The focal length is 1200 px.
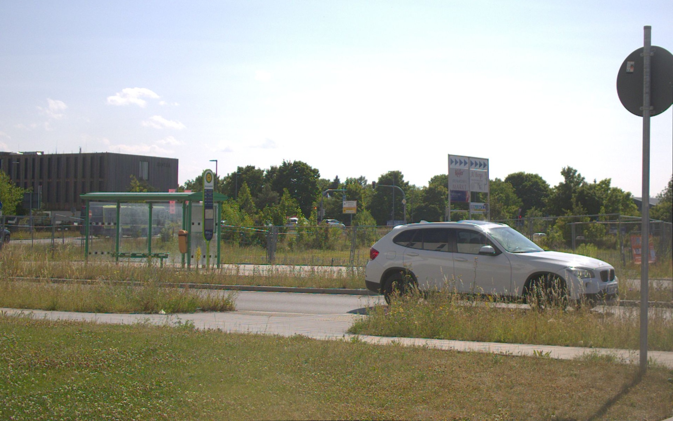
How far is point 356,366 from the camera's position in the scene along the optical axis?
34.0 ft

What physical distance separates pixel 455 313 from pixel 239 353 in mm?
5533

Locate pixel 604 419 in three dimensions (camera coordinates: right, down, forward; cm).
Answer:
(190, 148, 844)

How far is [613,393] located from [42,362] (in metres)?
4.65

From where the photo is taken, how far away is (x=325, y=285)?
26.0 m

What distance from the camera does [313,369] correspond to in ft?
33.3

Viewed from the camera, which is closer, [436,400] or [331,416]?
[331,416]

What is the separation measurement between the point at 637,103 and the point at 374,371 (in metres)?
3.17

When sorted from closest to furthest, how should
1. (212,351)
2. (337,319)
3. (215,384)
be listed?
1. (215,384)
2. (212,351)
3. (337,319)

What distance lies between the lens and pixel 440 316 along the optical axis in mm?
16042

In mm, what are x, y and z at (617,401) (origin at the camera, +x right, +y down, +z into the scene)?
(2100, 1442, 8925)

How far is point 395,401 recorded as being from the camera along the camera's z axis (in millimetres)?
8640

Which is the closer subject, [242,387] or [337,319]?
[242,387]

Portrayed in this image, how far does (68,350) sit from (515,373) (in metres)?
4.04

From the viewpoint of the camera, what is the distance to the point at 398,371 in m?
10.3

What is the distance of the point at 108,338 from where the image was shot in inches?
476

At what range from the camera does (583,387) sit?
31.5 ft

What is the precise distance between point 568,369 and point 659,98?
2.49 m

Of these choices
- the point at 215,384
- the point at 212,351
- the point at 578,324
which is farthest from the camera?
the point at 578,324

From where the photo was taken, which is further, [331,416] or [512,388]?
[512,388]

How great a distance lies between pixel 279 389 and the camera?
29.8 ft

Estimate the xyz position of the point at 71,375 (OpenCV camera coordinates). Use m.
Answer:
(-2.07, 1.32, 9.45)

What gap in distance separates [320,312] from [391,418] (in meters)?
12.7
